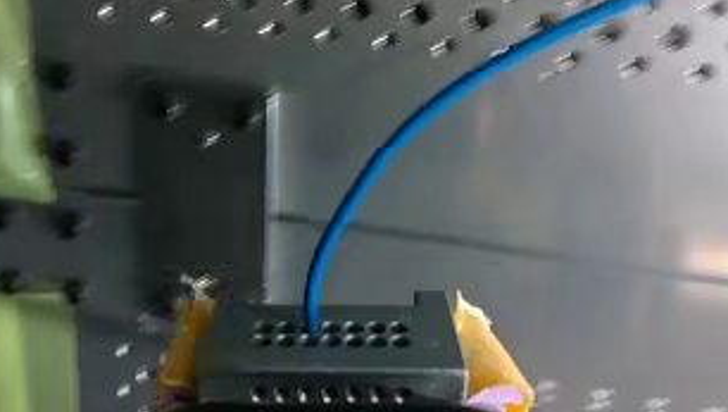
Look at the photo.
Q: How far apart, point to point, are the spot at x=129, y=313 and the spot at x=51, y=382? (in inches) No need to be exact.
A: 2
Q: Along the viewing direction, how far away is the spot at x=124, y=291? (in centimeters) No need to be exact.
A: 29
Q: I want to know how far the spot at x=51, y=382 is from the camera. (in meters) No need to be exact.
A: 0.31
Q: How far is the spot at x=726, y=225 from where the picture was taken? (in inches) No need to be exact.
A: 10
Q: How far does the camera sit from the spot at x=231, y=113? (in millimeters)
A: 256
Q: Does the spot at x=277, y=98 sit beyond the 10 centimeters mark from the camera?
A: Yes.
